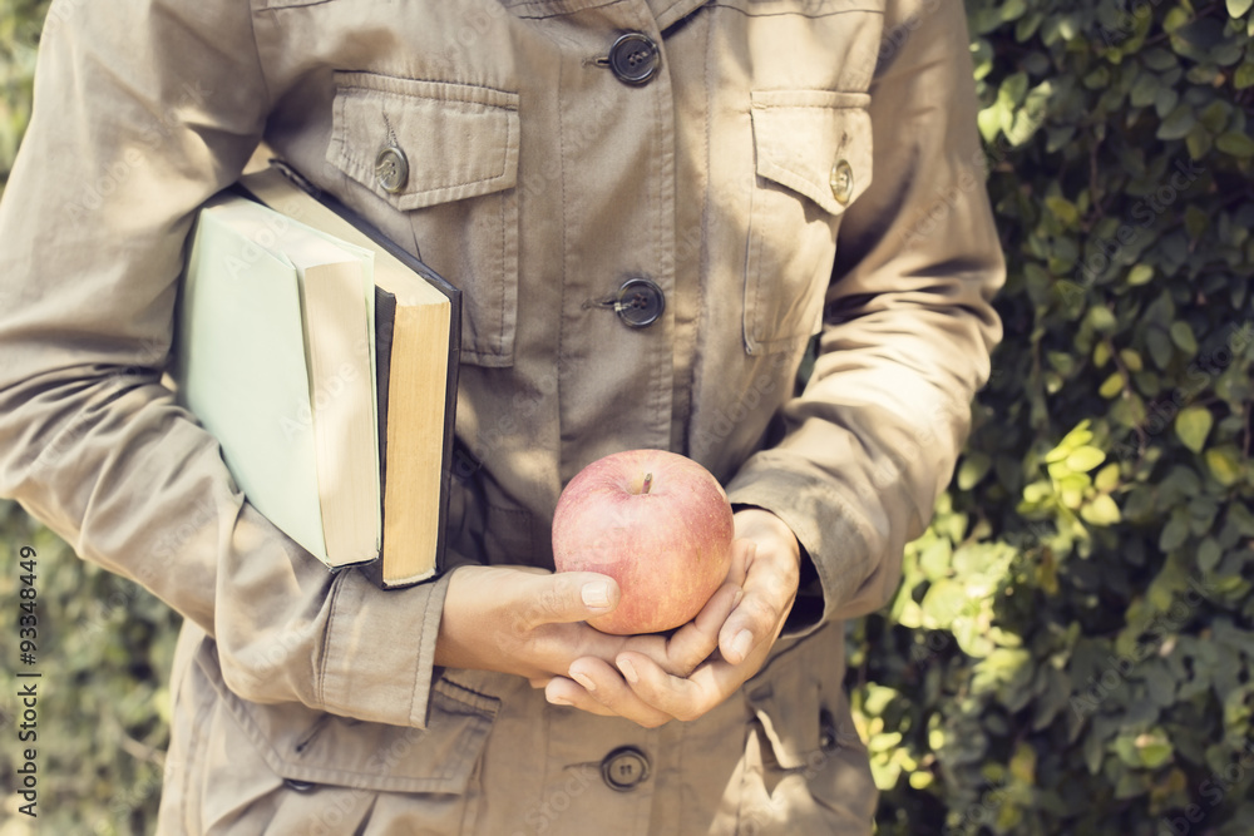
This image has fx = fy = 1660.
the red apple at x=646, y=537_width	8.3 centimetres.
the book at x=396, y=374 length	19.3 centimetres.
